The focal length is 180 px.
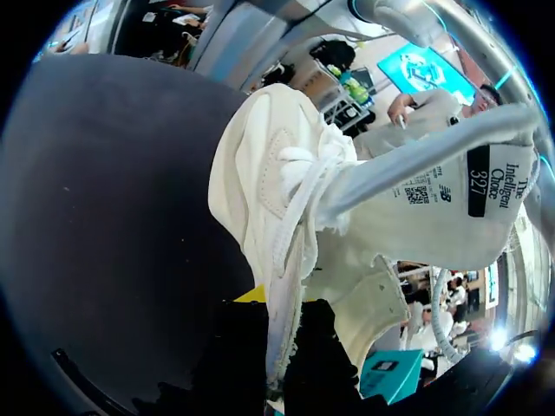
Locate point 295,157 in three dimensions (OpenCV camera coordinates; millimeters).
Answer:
(10, -29, 92)

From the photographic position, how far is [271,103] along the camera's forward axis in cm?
10.8

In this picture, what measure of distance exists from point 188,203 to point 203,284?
10.6 cm

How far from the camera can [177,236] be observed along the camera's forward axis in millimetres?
199

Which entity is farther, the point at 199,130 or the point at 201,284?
the point at 199,130

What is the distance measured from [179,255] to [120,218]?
0.285 ft

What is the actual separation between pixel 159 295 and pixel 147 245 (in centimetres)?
5.9

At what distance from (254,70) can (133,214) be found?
72.5 centimetres

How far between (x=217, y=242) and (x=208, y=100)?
27.9 centimetres

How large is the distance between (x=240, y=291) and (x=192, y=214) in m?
0.118

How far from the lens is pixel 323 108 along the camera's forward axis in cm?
169.7

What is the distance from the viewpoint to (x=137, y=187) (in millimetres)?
183

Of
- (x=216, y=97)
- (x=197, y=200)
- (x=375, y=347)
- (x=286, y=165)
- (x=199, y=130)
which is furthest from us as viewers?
(x=375, y=347)

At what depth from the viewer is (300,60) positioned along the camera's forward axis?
61.76 inches

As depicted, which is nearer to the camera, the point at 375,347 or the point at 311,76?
the point at 375,347

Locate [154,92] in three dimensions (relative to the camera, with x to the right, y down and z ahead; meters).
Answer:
(-0.226, -0.224, 0.231)

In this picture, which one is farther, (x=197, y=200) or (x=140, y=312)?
(x=197, y=200)

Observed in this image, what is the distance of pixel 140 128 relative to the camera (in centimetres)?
20.2

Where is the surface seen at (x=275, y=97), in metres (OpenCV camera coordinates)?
(0.000, -0.080, 0.110)

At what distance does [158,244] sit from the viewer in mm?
181

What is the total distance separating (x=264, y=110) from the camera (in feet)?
0.352

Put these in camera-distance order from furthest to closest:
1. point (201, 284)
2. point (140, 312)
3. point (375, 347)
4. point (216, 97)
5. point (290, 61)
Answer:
1. point (290, 61)
2. point (375, 347)
3. point (216, 97)
4. point (201, 284)
5. point (140, 312)

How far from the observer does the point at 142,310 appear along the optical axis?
140mm
